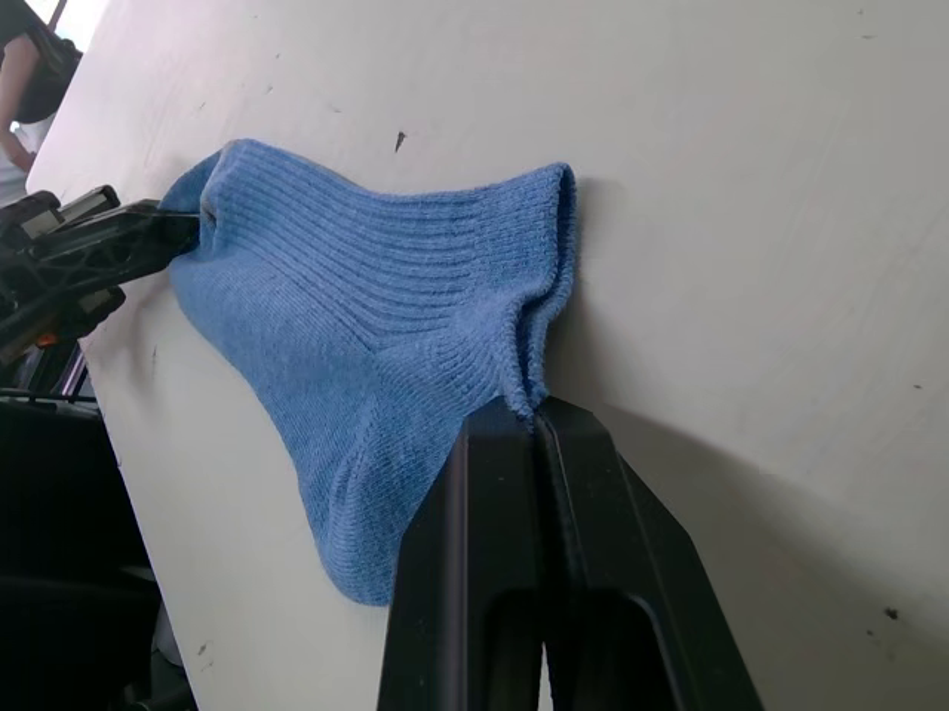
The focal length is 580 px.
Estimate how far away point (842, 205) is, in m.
0.084
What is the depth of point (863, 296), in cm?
8.0
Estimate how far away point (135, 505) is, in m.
0.221
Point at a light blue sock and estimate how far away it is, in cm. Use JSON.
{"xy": [374, 314], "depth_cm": 14.3}
